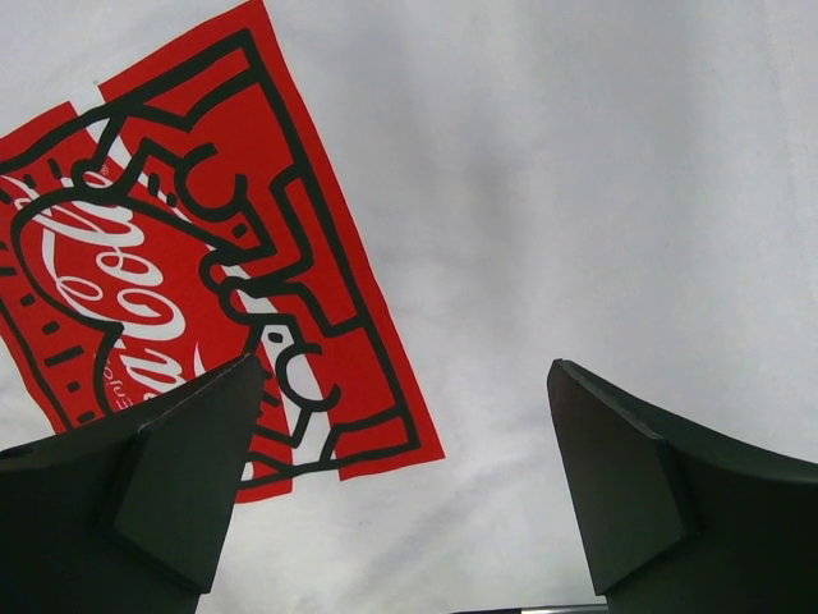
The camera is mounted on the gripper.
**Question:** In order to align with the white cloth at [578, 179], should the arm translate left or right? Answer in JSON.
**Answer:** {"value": "right"}

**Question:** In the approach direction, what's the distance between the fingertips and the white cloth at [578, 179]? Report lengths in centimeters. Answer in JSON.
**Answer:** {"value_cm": 11.2}

